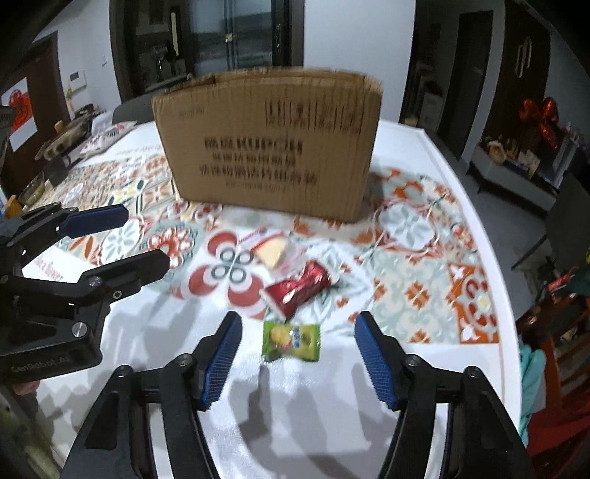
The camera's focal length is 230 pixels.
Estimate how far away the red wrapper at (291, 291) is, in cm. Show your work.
Actual size ≈ 5.3 cm
Edges: (274, 306), (323, 266)
Size in pixels = sqrt((323 - 274)^2 + (306 - 266)^2) = 63 px
Depth = focal length * actual size / size in pixels = 230 * 5.3 / 63 = 19.3 cm
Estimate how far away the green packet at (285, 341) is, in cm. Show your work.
Actual size ≈ 4.4 cm
Edges: (262, 340), (320, 344)
Size in pixels = sqrt((320 - 262)^2 + (344 - 340)^2) = 58 px
Depth = focal length * actual size / size in pixels = 230 * 4.4 / 58 = 17.4 cm
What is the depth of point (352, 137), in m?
0.17
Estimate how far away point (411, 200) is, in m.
0.29
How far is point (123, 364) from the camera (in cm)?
14.5
